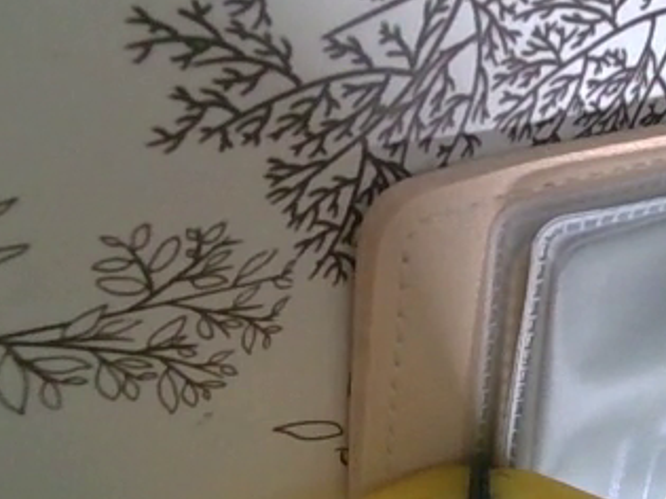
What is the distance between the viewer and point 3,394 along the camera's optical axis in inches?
2.61

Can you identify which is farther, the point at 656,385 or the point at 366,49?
the point at 656,385

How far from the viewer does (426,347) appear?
0.263 feet

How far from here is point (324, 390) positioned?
8.1 centimetres

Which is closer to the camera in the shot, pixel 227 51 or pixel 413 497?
pixel 227 51

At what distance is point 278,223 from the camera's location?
0.229ft

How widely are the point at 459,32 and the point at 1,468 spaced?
5.1 centimetres

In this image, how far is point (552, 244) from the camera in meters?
0.077

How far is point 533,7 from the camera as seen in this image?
0.233 feet

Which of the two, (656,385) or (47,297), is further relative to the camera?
(656,385)

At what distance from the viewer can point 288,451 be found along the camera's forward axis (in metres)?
0.083

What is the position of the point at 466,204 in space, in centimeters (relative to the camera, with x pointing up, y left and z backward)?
(0.4, -1.2, -7.4)

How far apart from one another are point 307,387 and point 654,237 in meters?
0.038

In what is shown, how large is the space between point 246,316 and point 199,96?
0.020m

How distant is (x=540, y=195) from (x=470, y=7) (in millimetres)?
19

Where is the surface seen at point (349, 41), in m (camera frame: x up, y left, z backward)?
(0.016, -0.001, -0.065)

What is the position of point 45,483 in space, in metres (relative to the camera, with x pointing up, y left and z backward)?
(-0.019, 0.023, -0.072)

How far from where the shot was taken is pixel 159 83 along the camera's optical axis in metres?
0.060

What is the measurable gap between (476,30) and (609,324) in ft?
0.114

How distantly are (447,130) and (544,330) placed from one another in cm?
2.3

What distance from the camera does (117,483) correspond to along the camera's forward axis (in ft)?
0.247
